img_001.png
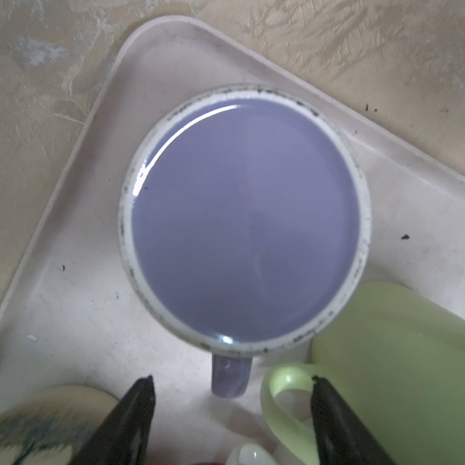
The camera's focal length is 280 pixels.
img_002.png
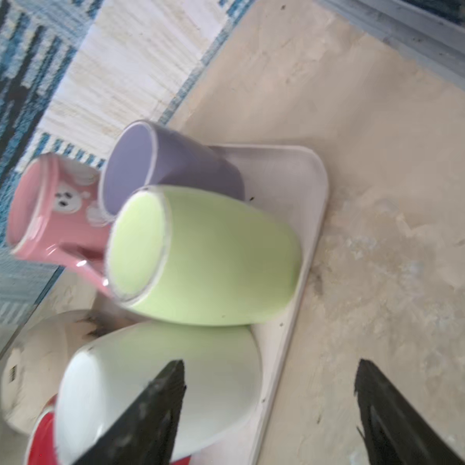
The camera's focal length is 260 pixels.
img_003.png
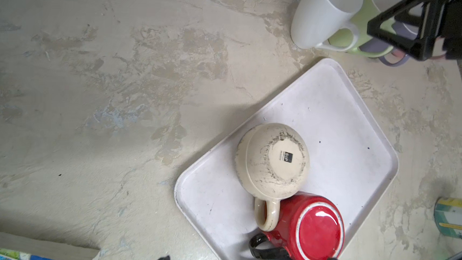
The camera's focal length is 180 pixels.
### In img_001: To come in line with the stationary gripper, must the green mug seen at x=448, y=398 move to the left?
Yes.

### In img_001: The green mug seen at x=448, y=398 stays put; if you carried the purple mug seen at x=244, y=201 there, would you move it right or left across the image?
right

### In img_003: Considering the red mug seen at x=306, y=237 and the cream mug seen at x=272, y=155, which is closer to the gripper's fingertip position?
cream mug

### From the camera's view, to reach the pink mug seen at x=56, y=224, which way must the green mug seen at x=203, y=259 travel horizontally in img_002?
left

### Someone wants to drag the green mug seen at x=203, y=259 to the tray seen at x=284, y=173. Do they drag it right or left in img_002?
right

